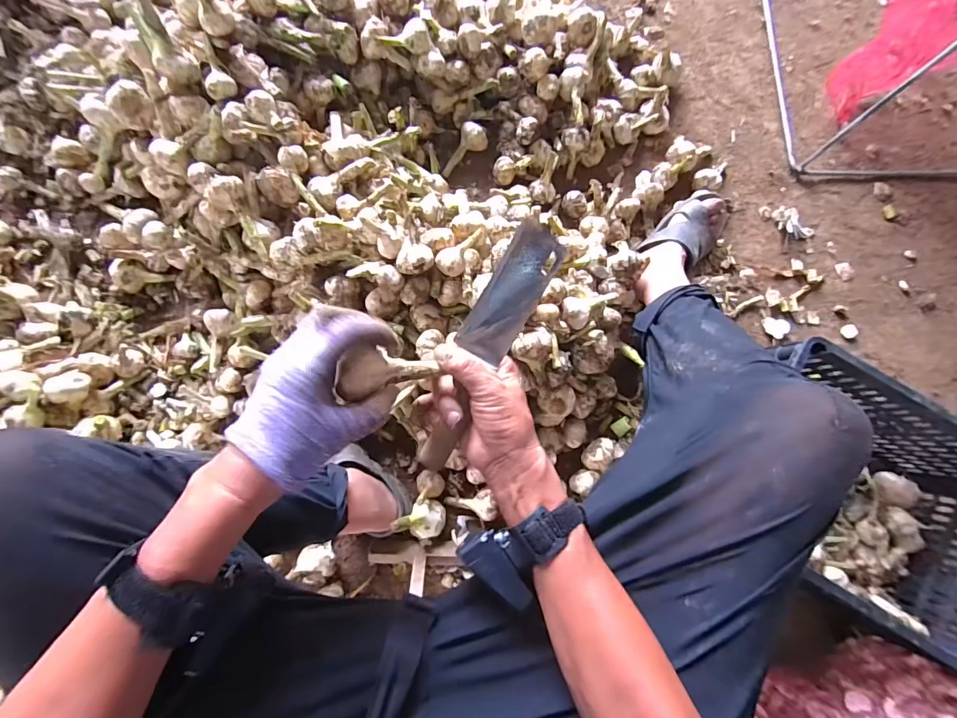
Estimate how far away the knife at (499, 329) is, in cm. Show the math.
Opposite edges: (548, 229), (418, 458)
True size parallel to the image plane ≈ 24.0 cm
Size in pixels = √((548 − 418)² + (458 − 229)²) = 263 px
Focal length ≈ 420 px
Distance = focal length × true size / size in pixels = 420 × 24.0 / 263 = 38.3 cm
